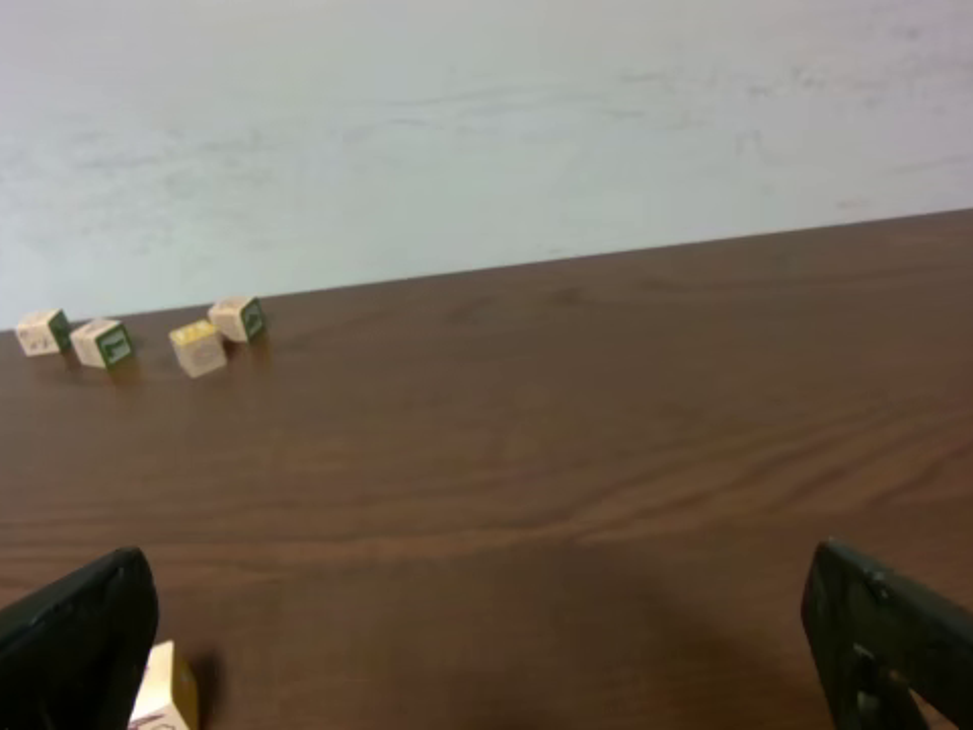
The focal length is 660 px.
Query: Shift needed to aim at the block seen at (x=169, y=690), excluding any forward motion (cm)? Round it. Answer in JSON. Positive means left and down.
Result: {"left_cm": 11, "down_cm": 14}
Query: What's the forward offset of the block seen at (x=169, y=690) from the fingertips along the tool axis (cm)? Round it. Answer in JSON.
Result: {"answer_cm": 10}
